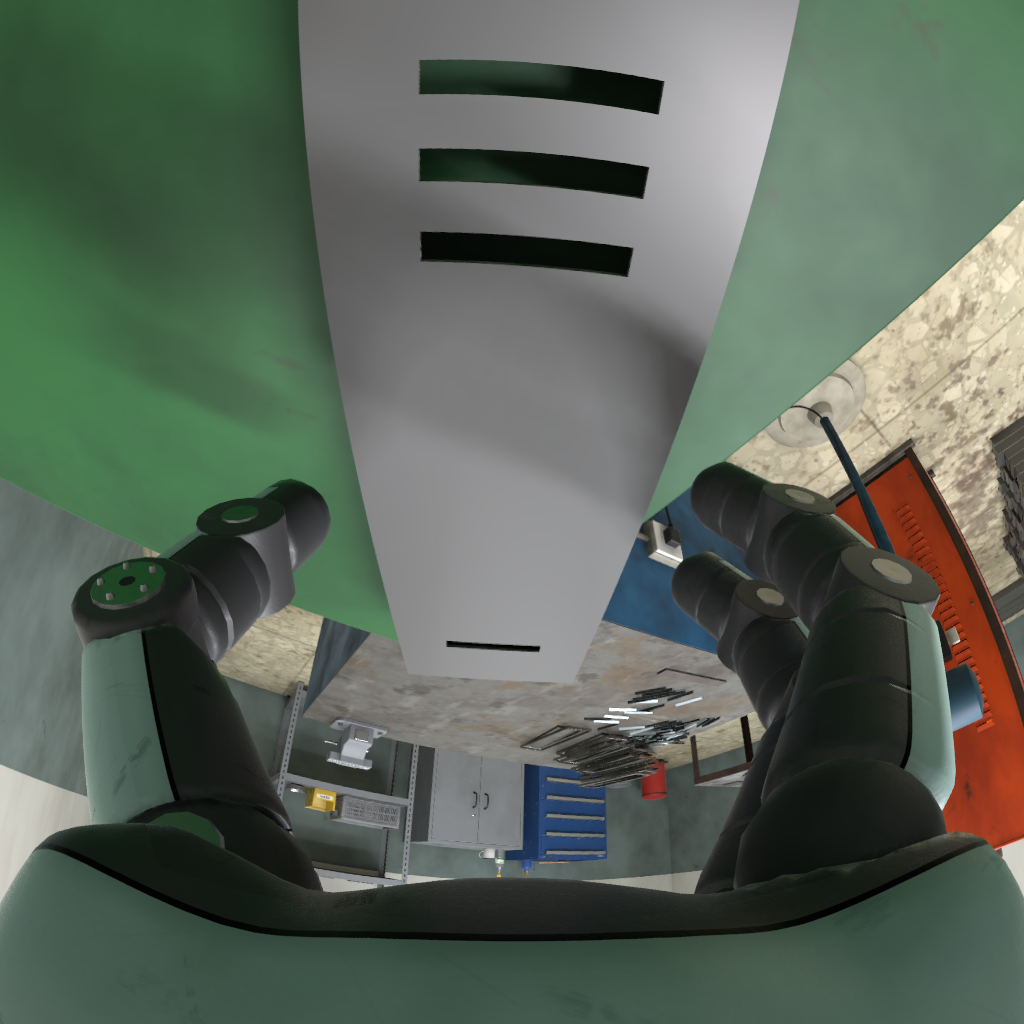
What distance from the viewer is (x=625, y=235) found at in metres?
0.094

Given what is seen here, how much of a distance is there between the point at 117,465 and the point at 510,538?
19.5cm

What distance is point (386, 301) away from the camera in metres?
0.108

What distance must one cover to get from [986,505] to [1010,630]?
6.678 ft

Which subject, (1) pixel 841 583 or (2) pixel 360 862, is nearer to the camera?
(1) pixel 841 583

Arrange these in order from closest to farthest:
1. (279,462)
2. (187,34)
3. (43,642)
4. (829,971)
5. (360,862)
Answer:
(829,971)
(187,34)
(279,462)
(43,642)
(360,862)

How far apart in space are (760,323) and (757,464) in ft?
5.046

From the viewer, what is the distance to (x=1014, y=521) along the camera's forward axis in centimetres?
146.3

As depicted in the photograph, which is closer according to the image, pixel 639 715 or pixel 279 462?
pixel 279 462

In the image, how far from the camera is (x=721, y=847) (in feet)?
0.227

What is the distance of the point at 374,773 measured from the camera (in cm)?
343.4

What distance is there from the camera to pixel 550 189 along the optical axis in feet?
0.288

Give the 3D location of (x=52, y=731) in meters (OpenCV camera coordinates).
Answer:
(-1.561, 0.746, 1.179)

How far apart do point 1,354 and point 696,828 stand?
5599 mm

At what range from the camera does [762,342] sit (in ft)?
0.498

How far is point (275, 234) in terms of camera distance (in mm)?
127

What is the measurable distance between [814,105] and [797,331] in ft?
0.244

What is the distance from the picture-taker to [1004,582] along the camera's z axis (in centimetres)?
210.7

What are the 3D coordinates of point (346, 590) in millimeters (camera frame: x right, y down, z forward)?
(-92, 43, 278)

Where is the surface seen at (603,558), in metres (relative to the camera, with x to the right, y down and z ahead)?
(0.032, 0.016, 0.181)

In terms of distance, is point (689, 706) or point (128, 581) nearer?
point (128, 581)

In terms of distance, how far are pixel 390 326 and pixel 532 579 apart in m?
0.110

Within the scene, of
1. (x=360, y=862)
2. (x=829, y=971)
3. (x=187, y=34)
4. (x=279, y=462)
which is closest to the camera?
(x=829, y=971)
